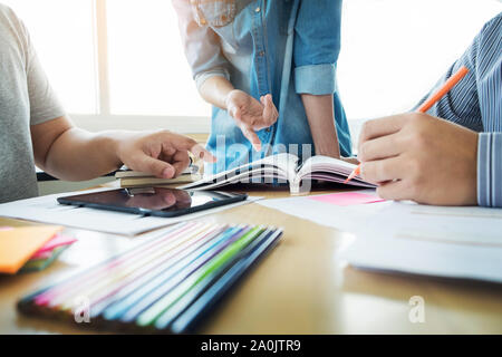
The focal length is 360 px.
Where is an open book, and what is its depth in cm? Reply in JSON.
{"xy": [282, 173], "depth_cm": 53.9}
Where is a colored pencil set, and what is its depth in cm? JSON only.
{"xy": [158, 280], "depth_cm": 20.7}
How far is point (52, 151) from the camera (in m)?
0.742
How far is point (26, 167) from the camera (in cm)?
64.0
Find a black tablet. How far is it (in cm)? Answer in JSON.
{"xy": [154, 201], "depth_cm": 43.1}
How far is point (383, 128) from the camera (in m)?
0.414
